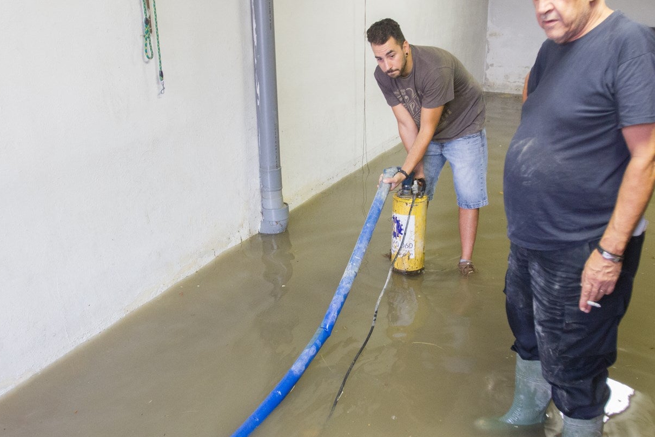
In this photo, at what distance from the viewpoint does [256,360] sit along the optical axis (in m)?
2.37

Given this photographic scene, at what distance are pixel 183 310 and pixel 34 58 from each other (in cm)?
119

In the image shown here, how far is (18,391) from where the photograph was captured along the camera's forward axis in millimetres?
2227

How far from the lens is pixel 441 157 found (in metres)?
3.01

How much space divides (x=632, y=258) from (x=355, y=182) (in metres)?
3.19

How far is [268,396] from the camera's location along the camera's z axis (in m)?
1.97

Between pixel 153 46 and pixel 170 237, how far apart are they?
863mm

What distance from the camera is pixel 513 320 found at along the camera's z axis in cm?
182

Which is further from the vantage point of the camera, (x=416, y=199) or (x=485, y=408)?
(x=416, y=199)

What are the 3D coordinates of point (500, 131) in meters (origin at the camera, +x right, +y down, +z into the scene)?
(1.79, -0.90, 6.28)

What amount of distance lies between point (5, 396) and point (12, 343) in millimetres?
183

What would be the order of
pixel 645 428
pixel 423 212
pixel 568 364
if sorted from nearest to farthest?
1. pixel 568 364
2. pixel 645 428
3. pixel 423 212

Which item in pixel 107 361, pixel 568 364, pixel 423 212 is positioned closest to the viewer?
pixel 568 364

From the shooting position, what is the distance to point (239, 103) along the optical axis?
327 centimetres

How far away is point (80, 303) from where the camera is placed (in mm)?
2463

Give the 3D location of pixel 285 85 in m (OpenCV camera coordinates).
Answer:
(-0.25, -0.80, 3.72)

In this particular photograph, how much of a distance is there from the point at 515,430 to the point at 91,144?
1.84 m

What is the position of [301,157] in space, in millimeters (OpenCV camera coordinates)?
(-166, -395, 4018)

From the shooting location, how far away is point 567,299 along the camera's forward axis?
60.2 inches

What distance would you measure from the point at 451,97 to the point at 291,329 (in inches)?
47.6

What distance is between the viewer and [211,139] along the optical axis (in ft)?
10.2

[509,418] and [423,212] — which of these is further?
[423,212]
